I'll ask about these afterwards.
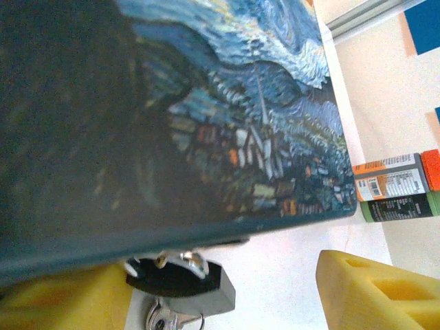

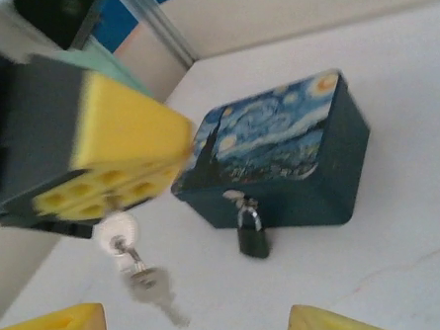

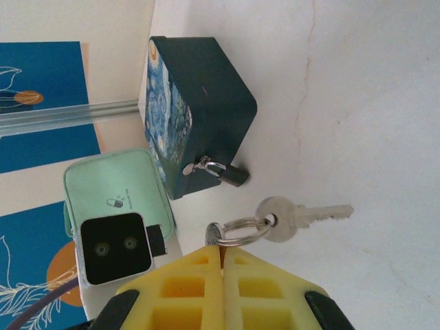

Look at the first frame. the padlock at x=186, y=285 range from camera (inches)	3.4
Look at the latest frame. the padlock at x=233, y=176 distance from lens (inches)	12.3
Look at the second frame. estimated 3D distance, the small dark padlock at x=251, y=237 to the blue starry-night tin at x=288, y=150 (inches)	3.6
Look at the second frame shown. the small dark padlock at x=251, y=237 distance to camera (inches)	14.7
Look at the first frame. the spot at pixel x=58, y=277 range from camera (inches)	2.9
